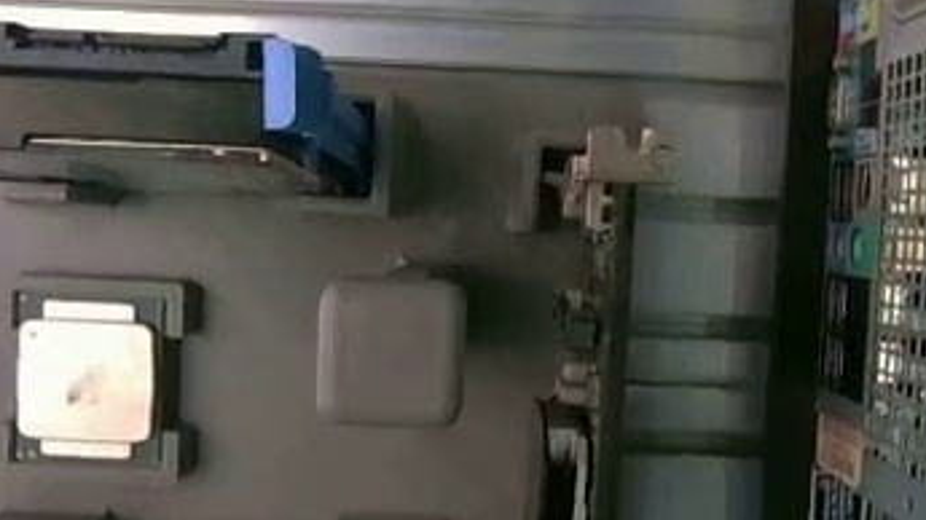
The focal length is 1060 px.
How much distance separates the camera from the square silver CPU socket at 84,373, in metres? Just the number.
0.330
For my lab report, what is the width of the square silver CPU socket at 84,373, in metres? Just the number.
0.043
